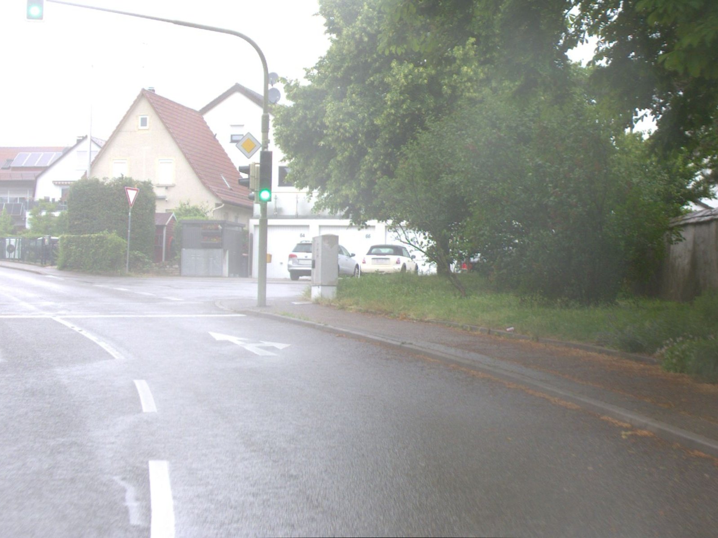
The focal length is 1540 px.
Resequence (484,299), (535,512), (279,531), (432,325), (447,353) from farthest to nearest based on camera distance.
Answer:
(484,299) > (432,325) > (447,353) > (535,512) > (279,531)

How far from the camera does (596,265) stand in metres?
26.3

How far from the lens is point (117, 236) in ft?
185

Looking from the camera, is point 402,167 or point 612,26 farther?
point 402,167

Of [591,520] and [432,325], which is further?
[432,325]

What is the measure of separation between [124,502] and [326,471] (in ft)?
4.98

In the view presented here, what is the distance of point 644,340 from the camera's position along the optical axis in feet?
60.8

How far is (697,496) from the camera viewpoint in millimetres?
9118

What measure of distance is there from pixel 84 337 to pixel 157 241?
40.3m

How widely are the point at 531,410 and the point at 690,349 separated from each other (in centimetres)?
397

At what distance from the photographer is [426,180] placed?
1144 inches

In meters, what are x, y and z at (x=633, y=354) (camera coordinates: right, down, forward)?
(3.31, 1.03, 18.45)

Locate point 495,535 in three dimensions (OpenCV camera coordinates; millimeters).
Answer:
(703, 1362, 7902)

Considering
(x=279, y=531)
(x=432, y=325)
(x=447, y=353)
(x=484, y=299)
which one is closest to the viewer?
(x=279, y=531)

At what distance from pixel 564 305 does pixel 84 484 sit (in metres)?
15.7

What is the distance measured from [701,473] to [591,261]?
17169mm

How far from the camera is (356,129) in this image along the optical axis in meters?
35.5

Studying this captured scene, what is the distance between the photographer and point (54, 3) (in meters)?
31.5

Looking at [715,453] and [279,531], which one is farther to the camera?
[715,453]

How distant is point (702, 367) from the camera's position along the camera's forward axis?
16.2m

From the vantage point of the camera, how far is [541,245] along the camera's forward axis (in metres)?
25.7

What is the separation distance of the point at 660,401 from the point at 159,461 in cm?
493

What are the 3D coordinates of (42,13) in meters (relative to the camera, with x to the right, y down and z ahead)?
(-6.47, -5.19, 31.48)
